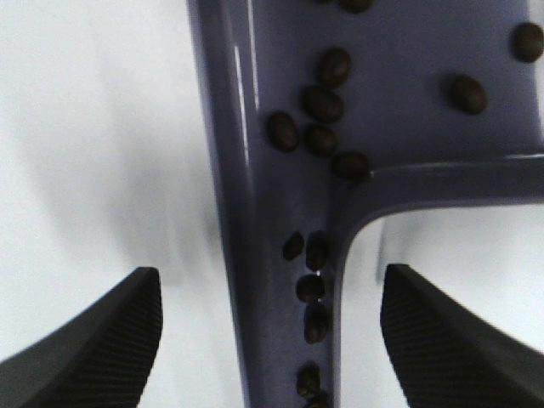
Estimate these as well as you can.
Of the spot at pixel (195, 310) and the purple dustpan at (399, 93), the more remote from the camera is the spot at pixel (195, 310).
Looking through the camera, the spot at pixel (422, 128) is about 12.1 centimeters away.
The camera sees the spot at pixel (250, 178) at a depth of 13.1 centimeters.
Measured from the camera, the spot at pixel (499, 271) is 14.0 centimeters away.
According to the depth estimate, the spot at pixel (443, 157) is 12.5 centimeters from the camera.
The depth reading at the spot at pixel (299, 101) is 12.0 centimeters.
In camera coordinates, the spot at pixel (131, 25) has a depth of 11.3 centimeters.
